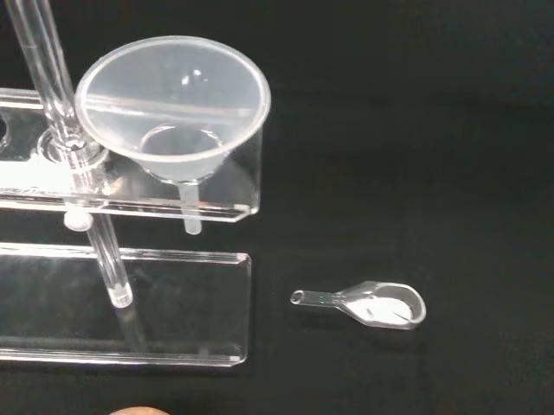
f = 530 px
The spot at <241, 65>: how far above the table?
8.3 in
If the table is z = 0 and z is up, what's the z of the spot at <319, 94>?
0.0 in
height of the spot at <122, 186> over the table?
6.8 in
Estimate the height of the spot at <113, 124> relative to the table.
7.9 in
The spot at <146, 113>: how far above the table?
7.5 in
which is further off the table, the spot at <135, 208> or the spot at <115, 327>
The spot at <135, 208>
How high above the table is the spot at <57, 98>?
8.2 in
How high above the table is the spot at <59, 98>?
8.2 in
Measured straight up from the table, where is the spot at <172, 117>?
7.3 in
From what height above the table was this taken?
15.2 in
